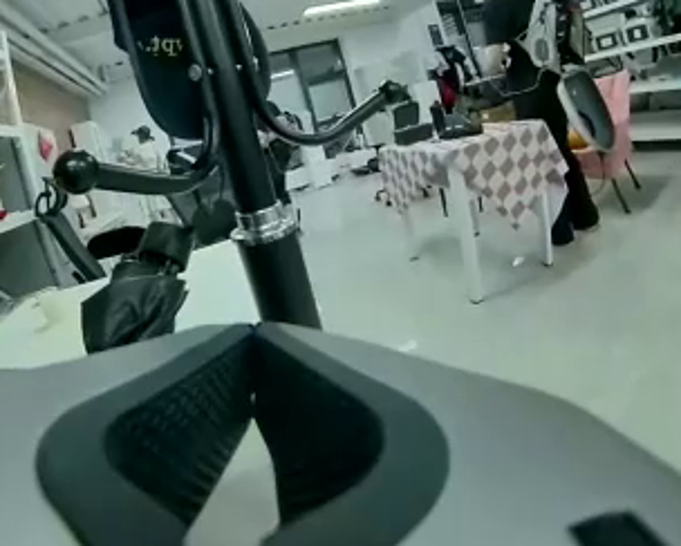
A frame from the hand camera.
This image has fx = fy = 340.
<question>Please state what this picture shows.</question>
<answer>The picture shows a bright indoor workspace seen past a gripper, with a black stand in front and furniture and people further back.</answer>
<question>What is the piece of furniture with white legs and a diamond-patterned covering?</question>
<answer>A table with a tablecloth</answer>
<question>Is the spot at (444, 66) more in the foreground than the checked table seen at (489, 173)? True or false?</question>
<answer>false</answer>
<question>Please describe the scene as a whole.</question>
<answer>The scene is a bright indoor room with a pale, glossy floor, viewed from behind a grey and black gripper. A black stand with curved hooks rises near the gripper, beside a pale surface holding a folded black object. Farther back are a cloth-covered table, a pink chair, shelves and a person in dark clothing.</answer>
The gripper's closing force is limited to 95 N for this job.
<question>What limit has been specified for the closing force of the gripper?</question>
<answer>The closing force of the gripper is limited to 95 N.</answer>
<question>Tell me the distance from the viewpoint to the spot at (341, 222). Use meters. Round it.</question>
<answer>about 3.4 m</answer>
